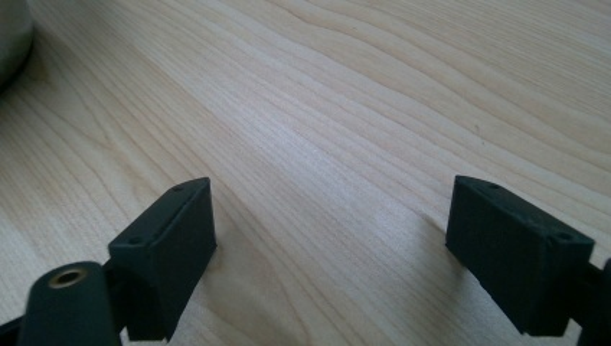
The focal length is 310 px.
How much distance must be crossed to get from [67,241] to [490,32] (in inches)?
9.54

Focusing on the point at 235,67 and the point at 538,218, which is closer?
the point at 538,218

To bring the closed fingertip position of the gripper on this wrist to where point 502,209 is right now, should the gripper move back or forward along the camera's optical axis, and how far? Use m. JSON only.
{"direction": "back", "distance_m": 0.038}

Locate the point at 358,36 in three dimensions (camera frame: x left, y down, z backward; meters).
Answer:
(-0.031, -0.079, -0.181)

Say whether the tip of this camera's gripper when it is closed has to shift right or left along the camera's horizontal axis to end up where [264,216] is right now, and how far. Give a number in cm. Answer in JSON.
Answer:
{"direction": "left", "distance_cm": 2.6}

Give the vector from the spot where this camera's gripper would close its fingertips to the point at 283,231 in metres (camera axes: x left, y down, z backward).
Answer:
(0.018, 0.018, -0.018)

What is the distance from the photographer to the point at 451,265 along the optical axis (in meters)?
0.124

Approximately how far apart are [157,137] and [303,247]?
3.51 inches

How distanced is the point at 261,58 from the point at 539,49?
0.157m

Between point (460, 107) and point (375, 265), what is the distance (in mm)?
92

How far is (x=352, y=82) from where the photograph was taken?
0.542ft

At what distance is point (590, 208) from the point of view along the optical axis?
132 millimetres

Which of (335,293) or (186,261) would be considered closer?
(186,261)

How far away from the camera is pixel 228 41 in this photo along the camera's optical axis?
0.182 metres

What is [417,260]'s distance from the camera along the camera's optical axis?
0.125 m

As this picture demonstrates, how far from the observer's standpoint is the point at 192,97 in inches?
6.43

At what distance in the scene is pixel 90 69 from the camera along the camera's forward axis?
0.174 m

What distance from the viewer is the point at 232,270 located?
124 mm

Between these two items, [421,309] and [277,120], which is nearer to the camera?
[421,309]

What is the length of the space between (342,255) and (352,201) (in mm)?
24

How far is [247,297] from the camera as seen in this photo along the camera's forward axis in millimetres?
120

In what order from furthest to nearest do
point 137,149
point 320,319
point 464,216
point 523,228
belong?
point 137,149 > point 320,319 > point 464,216 > point 523,228

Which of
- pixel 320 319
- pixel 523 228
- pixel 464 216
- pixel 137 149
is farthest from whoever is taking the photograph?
pixel 137 149

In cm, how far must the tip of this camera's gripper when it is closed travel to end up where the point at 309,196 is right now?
2.7

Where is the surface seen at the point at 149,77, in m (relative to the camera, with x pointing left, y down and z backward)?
(0.085, -0.052, -0.170)

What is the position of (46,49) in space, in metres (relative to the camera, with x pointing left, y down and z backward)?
(0.152, -0.073, -0.184)
